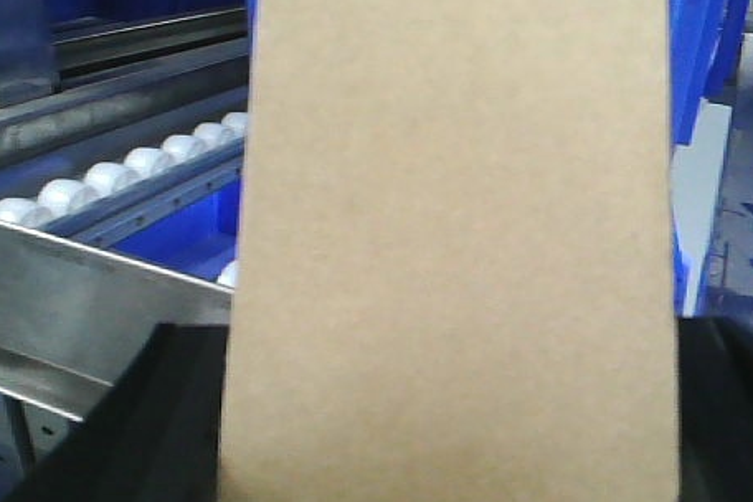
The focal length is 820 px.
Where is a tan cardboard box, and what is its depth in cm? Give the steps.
Position in the image: (449, 180)
Endpoints: (245, 178), (669, 178)
Size in pixels = 669 - 245 = 424 px
Real size ≈ 4.6 cm
Distance = focal length × real size / size in pixels = 820 × 4.6 / 424 = 8.9 cm
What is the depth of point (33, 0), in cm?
57.8
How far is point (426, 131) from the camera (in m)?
0.09
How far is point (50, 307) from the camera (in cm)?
41.2
